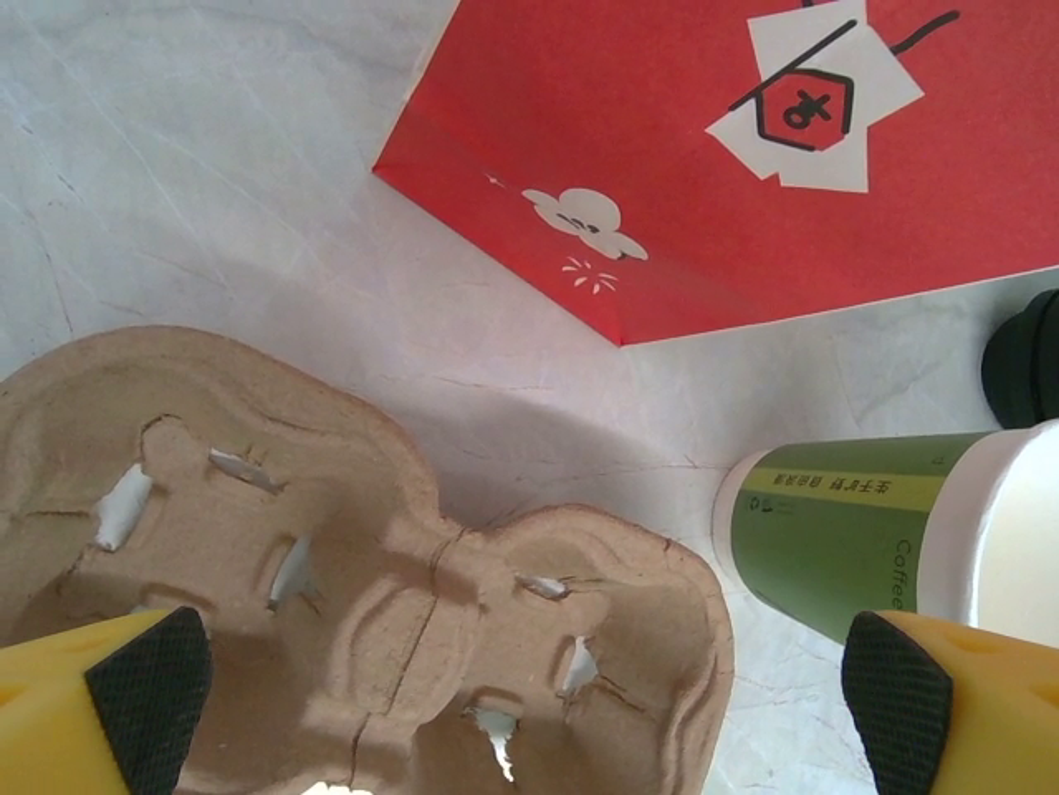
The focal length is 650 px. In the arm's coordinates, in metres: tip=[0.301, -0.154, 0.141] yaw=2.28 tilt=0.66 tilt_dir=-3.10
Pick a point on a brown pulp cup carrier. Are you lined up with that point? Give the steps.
Brown pulp cup carrier: at (331, 563)
Going straight down, the gripper lands at: (381, 550)
Gap right in the image ≈ -0.010 m
Gap up in the image ≈ -0.006 m
Image right, in the arm's axes = (cos(yaw), sin(yaw)) = (cos(2.28), sin(2.28)) = (-0.651, 0.759)
Image up, in the arm's axes = (-sin(yaw), cos(yaw)) = (-0.759, -0.651)
Move = gap right × image right + gap up × image up = -0.010 × (-0.651, 0.759) + (-0.006) × (-0.759, -0.651) = (0.011, -0.004) m
New position = tip + move = (0.301, -0.154) + (0.011, -0.004) = (0.312, -0.158) m
Length of the move = √(0.011² + (-0.004)²) = 0.012 m
Lined up (within 0.02 m)? 0.012 < 0.02, so yes
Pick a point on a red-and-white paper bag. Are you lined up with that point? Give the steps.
Red-and-white paper bag: at (745, 166)
Going straight down, the gripper lands at: (381, 550)
Gap right in the image ≈ 0.054 m
Gap up in the image ≈ 0.083 m
Image right, in the arm's axes = (cos(yaw), sin(yaw)) = (cos(2.28), sin(2.28)) = (-0.651, 0.759)
Image up, in the arm's axes = (-sin(yaw), cos(yaw)) = (-0.759, -0.651)
Move = gap right × image right + gap up × image up = 0.054 × (-0.651, 0.759) + 0.083 × (-0.759, -0.651) = (-0.098, -0.013) m
New position = tip + move = (0.301, -0.154) + (-0.098, -0.013) = (0.203, -0.167) m
Length of the move = √((-0.098)² + (-0.013)²) = 0.099 m
Lined up (within 0.02 m)? 0.099 ≥ 0.02, so no
